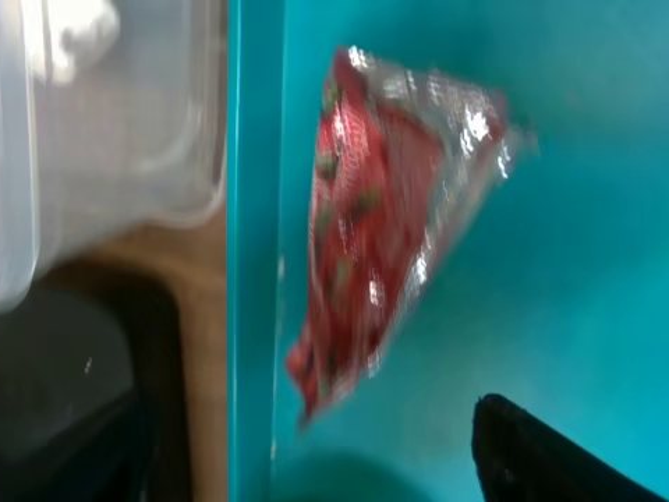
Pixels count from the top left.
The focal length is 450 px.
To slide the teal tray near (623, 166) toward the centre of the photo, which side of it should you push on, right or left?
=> right
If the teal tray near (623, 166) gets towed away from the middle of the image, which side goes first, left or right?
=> right
